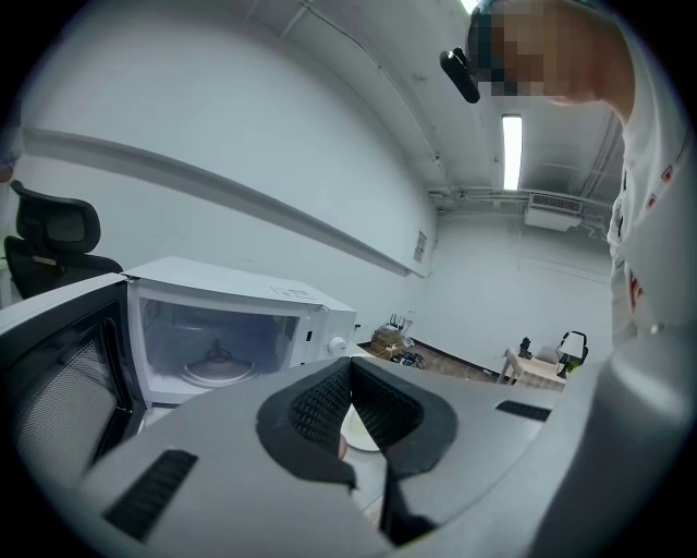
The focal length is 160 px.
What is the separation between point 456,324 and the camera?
2.786 meters

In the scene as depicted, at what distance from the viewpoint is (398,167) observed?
1996mm

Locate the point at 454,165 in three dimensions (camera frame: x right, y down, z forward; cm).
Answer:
(170.6, -181.8, 204.9)

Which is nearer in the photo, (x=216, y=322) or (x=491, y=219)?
(x=216, y=322)

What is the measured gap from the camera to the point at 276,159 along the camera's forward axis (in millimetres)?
1012

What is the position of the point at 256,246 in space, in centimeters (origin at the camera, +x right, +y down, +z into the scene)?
(-73.2, -25.7, 121.3)

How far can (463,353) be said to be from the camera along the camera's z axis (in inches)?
102.59

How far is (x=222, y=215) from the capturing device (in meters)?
0.986

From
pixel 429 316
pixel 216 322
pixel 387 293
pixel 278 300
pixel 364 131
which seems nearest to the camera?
pixel 278 300

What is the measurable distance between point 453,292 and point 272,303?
3.467 m

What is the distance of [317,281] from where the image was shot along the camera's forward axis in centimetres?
169.1

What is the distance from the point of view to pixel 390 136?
176.9cm

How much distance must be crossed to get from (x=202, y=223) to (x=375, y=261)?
1.968 meters

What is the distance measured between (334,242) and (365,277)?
697 mm

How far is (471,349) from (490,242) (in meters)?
2.063

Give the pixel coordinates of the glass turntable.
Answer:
(219, 372)

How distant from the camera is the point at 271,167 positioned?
100.8 centimetres

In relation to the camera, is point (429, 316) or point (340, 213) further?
point (429, 316)
